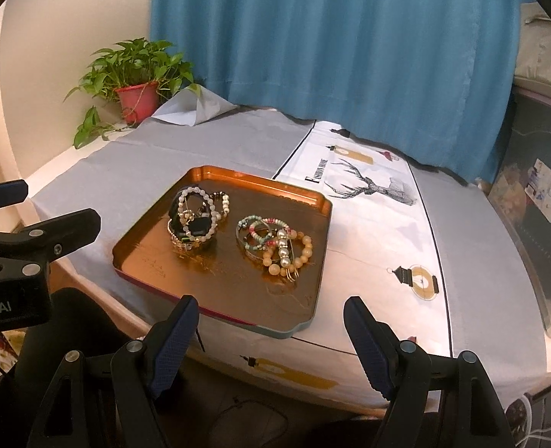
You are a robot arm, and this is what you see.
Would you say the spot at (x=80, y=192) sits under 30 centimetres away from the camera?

No.

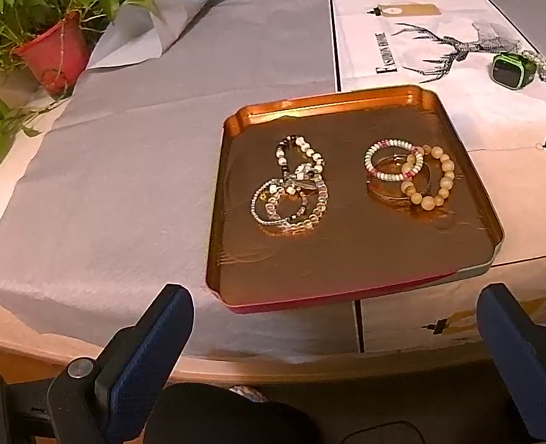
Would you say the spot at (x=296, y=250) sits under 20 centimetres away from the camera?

No.

